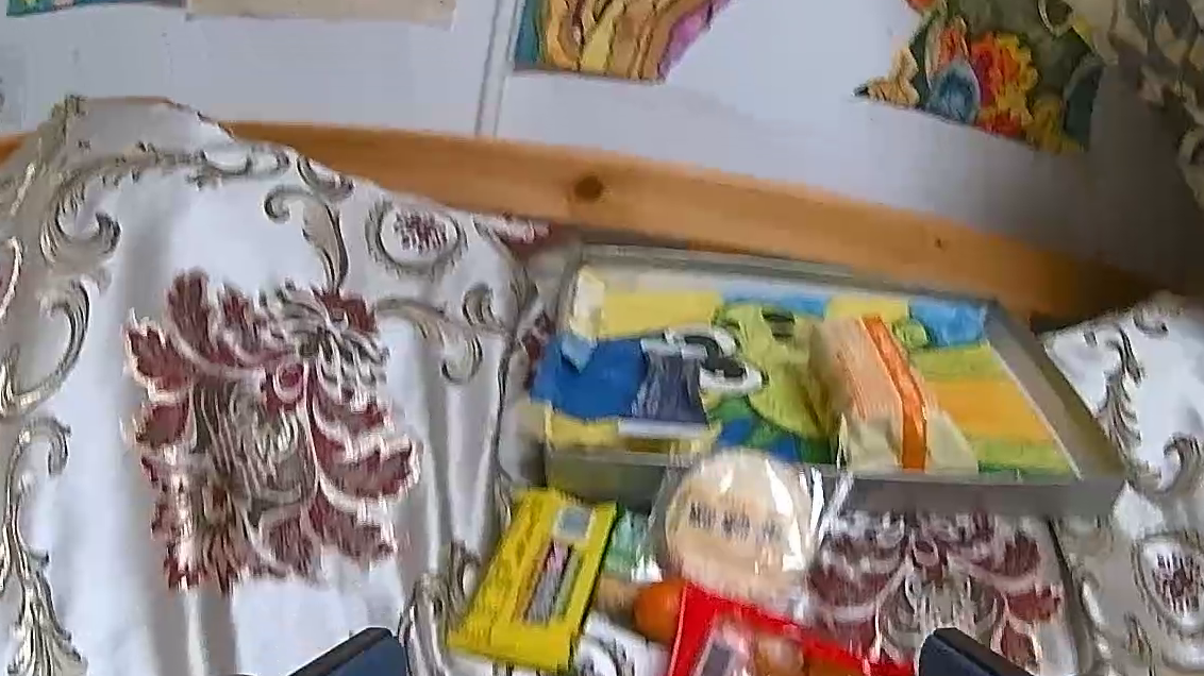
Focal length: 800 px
I need to know which of the orange-striped packet at (878, 392) and the round wafer pack at (739, 513) is farther from the camera. Use a full sentence.
Of the orange-striped packet at (878, 392) and the round wafer pack at (739, 513), the one with the larger depth is the orange-striped packet.
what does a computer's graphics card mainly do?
it works out the images that get shown on the screen.
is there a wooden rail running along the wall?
yes, there is
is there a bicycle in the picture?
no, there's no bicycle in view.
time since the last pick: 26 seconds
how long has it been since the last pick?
26 seconds
Looking at the yellow packet at (537, 579), how wide is it? A rough figure will do. Use a full sentence.
To fit around the yellow packet at (537, 579), the fingers should spread 51 millimeters.
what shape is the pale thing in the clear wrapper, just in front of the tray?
it's round, like a flat disc.
